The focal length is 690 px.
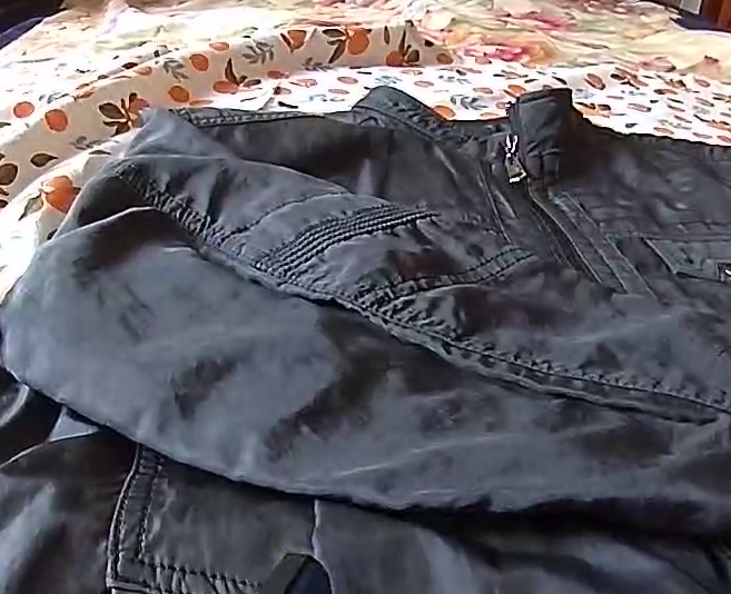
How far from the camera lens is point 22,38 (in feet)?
3.08

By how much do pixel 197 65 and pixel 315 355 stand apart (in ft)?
1.46

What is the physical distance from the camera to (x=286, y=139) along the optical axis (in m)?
0.39

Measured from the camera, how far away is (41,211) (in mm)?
343

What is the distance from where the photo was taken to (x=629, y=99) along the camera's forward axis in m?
0.65

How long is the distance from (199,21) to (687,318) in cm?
93.3

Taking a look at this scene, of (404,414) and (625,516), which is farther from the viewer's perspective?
(404,414)

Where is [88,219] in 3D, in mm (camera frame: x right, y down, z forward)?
(-119, -35, 276)

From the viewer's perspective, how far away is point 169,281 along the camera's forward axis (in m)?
0.25

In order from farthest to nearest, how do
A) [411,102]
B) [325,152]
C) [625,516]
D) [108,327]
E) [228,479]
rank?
1. [411,102]
2. [325,152]
3. [108,327]
4. [228,479]
5. [625,516]

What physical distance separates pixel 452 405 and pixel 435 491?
42 mm

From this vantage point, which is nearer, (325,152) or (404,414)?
(404,414)

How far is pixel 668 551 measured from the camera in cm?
14.1

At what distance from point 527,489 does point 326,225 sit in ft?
0.52

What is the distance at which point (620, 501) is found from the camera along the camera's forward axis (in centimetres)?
14.4

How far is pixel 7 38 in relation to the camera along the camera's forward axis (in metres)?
0.93

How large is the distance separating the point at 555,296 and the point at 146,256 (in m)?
0.16

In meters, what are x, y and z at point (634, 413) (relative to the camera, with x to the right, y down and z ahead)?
(0.081, 0.035, 0.195)

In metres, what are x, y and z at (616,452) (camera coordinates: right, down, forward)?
(0.066, 0.041, 0.170)

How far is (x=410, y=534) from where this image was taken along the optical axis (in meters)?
0.15

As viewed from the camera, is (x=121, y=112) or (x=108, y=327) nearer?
(x=108, y=327)

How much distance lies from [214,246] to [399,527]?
163 mm

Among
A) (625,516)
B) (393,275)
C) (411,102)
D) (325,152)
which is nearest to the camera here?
(625,516)
